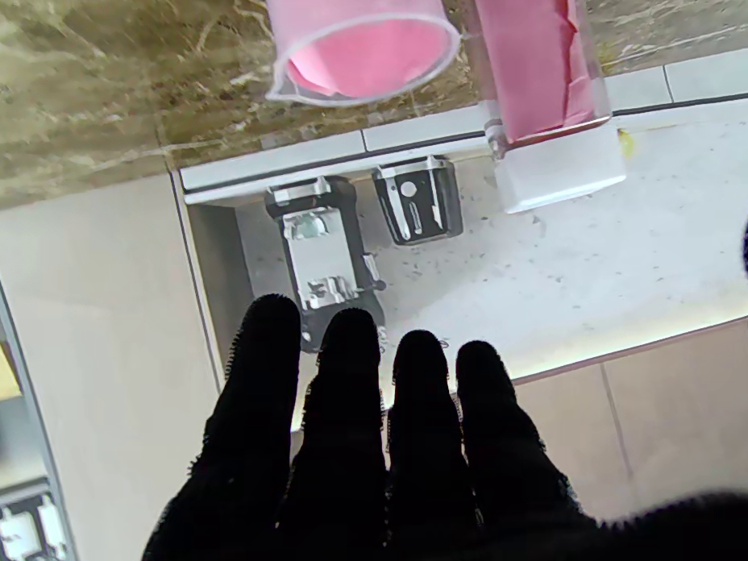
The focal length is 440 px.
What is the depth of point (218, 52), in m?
0.27
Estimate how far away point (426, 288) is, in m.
0.60
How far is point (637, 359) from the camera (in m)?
0.61
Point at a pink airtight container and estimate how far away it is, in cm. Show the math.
Position in the image: (398, 39)
Opposite edges: (276, 43), (459, 43)
Size in pixels = 459 - 276 = 183 px
Actual size ≈ 6.2 cm
Depth = focal length × actual size / size in pixels = 440 × 6.2 / 183 = 14.9 cm
